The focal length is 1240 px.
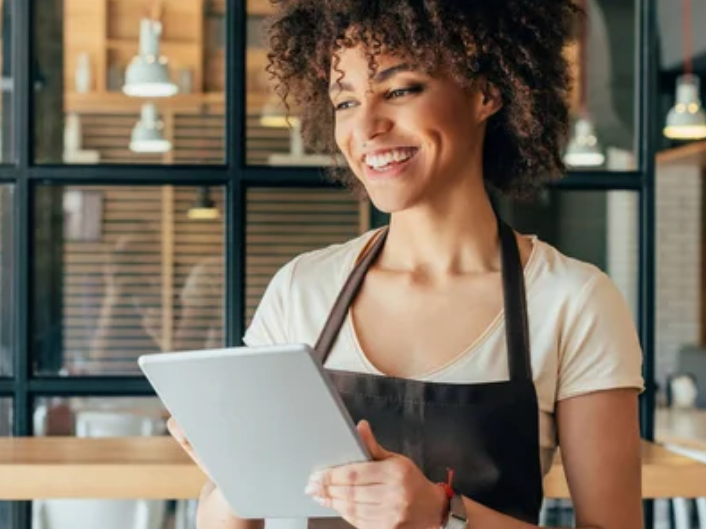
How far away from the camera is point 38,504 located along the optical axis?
275 centimetres

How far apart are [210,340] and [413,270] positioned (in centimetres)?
120

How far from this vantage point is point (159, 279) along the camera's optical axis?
2.74 m

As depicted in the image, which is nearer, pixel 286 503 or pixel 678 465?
pixel 286 503

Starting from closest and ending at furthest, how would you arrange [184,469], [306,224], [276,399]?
[276,399]
[184,469]
[306,224]

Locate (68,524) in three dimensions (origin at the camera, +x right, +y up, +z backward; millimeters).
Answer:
(-637, -584, -2753)

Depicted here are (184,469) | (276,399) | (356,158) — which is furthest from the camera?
(184,469)

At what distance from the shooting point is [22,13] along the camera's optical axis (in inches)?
105

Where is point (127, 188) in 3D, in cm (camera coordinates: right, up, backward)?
(-50, 17, -273)

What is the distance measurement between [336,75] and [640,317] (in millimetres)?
1503

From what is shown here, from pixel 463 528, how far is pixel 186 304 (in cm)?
149

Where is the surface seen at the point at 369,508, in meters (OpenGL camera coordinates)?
(0.02, -0.25, -1.29)

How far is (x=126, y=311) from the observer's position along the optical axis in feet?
8.98

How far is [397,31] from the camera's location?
1.49 m

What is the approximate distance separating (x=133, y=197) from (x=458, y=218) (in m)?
1.29

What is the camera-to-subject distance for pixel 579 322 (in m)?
1.52

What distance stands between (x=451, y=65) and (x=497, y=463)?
19.1 inches

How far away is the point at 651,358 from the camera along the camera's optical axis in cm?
281

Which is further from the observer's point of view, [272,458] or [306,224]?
[306,224]

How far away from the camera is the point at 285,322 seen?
165 cm

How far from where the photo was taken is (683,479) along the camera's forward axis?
2.33 m

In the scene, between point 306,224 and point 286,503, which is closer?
point 286,503

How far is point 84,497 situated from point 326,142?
87 centimetres
